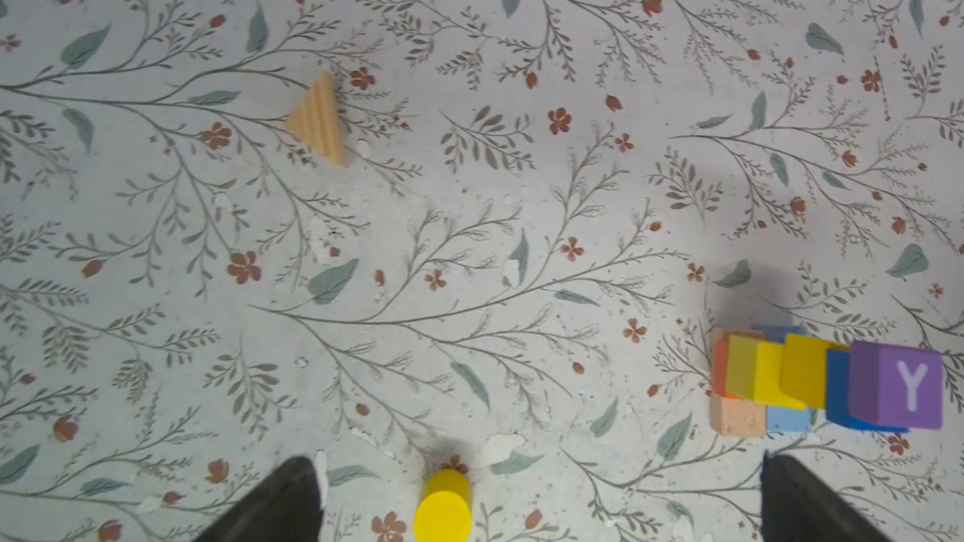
Give me the fingertip distance to the purple cube seen at (896, 378).
A. 26 centimetres
B. 17 centimetres
Answer: B
